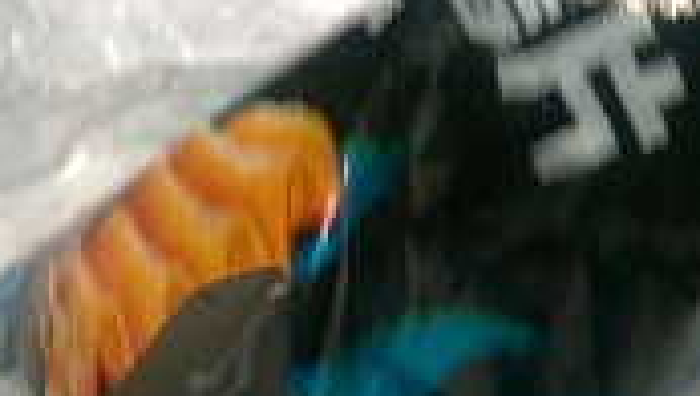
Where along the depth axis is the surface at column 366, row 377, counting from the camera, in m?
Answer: approx. 0.126 m
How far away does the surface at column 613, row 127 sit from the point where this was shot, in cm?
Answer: approx. 12.2 cm
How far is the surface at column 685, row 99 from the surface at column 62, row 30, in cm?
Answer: approx. 19.5 cm
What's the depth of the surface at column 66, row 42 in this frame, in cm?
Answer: approx. 26.5 cm
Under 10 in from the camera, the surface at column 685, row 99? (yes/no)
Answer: yes
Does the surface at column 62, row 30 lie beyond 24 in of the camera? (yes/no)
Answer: no
